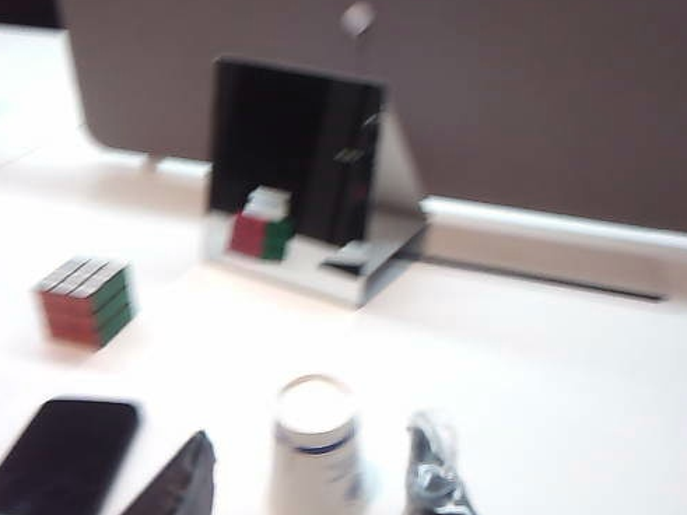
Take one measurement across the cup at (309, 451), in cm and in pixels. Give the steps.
Real size ≈ 5.2 cm
Edges: (274, 451), (357, 451)
Apparent size = 357 - 274 = 83 px
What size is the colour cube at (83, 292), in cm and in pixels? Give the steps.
Real size ≈ 8.2 cm
Edges: (79, 257), (90, 345)
Apparent size = √((90 - 79)² + (345 - 257)²) = 89 px
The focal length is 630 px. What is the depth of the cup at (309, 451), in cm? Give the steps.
Distance = focal length · real size / apparent size = 630 · 5.2 / 83 = 39.5 cm
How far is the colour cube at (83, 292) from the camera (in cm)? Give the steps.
Distance = focal length · real size / apparent size = 630 · 8.2 / 89 = 58.0 cm
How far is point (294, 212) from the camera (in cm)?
65.6
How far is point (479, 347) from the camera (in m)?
0.592
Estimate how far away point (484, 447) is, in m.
0.486
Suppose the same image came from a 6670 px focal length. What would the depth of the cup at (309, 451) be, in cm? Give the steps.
Distance = focal length · real size / apparent size = 6670 · 5.2 / 83 = 417.9 cm
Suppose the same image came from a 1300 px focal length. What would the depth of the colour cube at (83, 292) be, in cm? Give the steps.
Distance = focal length · real size / apparent size = 1300 · 8.2 / 89 = 119.8 cm
